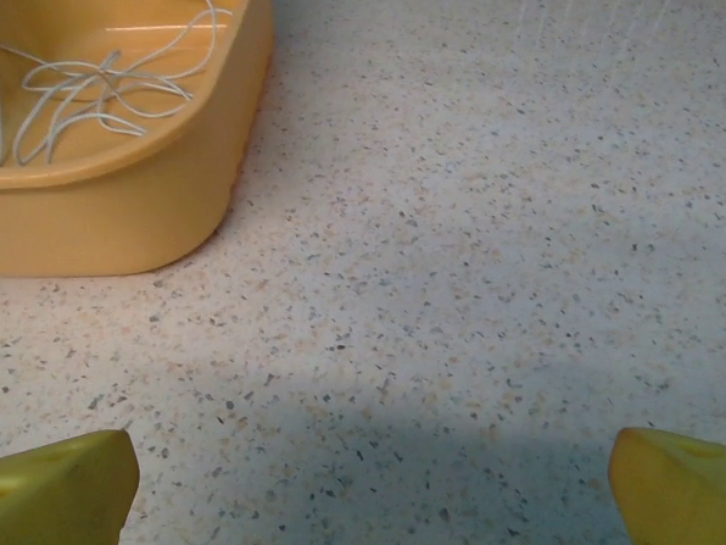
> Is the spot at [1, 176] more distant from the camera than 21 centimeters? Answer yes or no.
No
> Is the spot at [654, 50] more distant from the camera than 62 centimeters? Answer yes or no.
No
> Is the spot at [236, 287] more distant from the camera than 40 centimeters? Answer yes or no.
No
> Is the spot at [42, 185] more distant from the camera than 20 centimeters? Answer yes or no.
No
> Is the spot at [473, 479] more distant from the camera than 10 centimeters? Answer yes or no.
Yes
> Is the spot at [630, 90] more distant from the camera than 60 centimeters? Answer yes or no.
No
